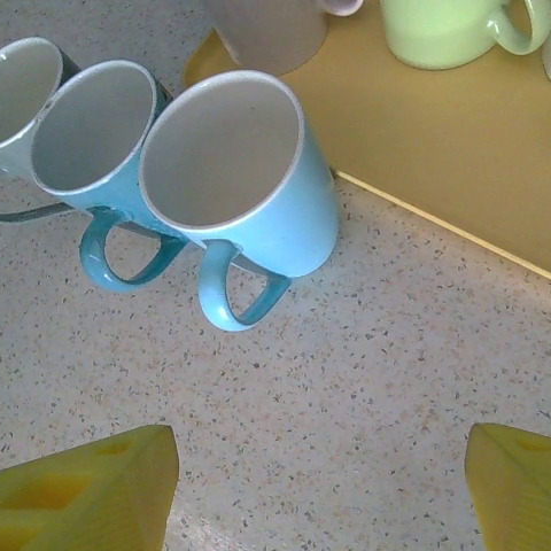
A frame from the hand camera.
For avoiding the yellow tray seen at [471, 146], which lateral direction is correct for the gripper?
Left.

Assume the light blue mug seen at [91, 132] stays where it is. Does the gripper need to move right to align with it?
No.

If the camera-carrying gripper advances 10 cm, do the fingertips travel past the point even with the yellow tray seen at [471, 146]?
No.

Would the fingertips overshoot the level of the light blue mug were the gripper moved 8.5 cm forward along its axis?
No.

